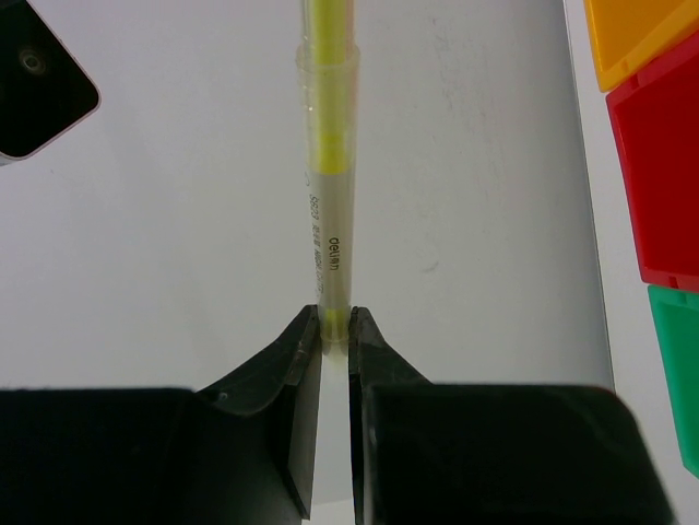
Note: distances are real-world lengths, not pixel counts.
Straight-line distance, the spot at column 197, row 261 to the spot at column 328, row 299: 53 cm.
Taking depth into account, the spot at column 535, row 66 and the spot at column 461, row 334 are 37 cm apart.
Of the spot at column 154, row 63 and the spot at column 461, row 334, the more distant from the viewpoint is the spot at column 461, row 334.
The spot at column 535, row 66 lies at roughly 52 cm from the camera.
